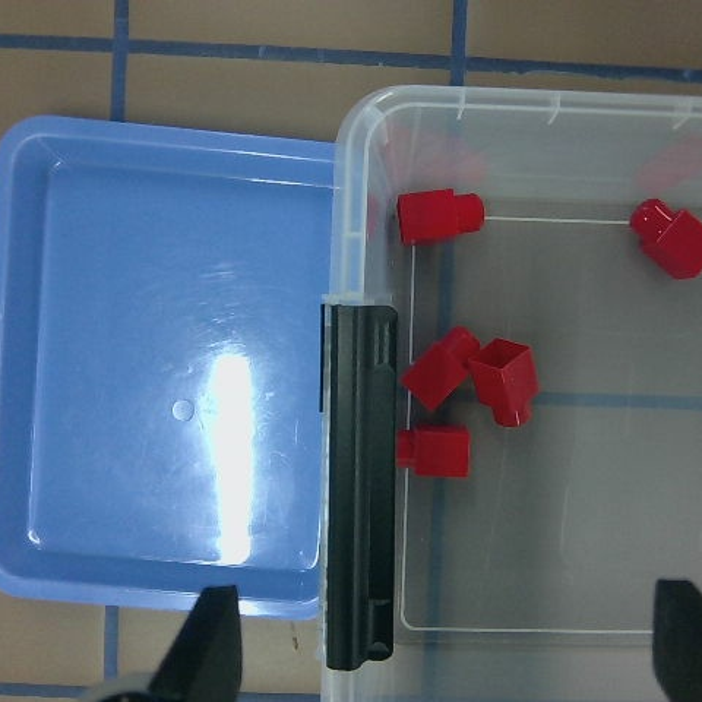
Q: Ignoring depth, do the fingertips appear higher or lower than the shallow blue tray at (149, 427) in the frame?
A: lower
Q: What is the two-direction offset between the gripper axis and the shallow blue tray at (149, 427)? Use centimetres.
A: 19.0 centimetres to the left, 3.4 centimetres down
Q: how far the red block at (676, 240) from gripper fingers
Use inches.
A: approx. 14.7 inches
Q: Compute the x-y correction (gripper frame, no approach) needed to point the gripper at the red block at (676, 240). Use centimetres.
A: 17.9 centimetres to the right, 10.0 centimetres up
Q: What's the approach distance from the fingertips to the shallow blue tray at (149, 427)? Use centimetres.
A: approx. 33.1 centimetres
